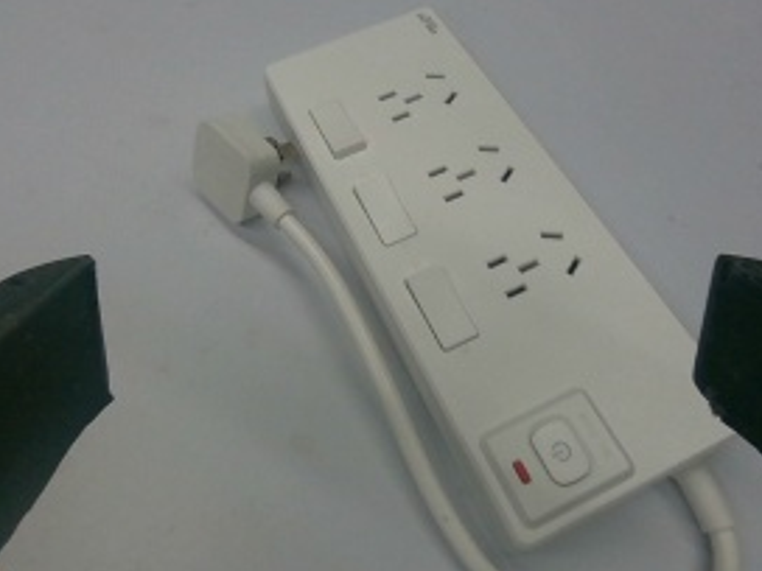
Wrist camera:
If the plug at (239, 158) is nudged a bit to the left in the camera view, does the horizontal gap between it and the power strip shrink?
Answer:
No.
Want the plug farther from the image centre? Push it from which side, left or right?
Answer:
Right.
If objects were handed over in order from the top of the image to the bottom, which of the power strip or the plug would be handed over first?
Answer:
The plug.
